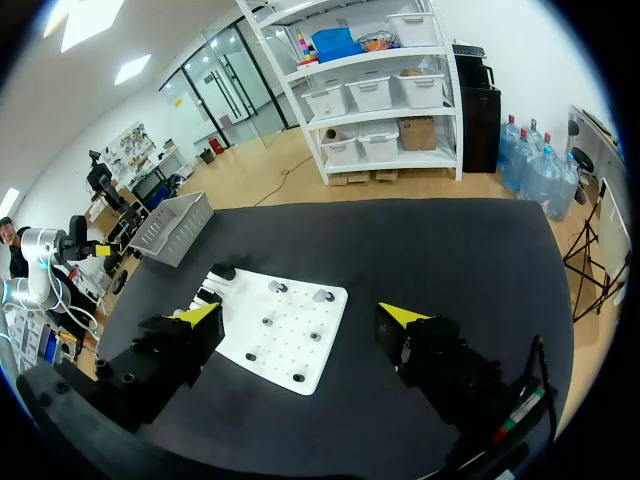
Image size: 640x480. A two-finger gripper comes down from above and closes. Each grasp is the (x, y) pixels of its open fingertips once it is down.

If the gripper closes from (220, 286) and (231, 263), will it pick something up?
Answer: Yes

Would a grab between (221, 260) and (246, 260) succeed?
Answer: No

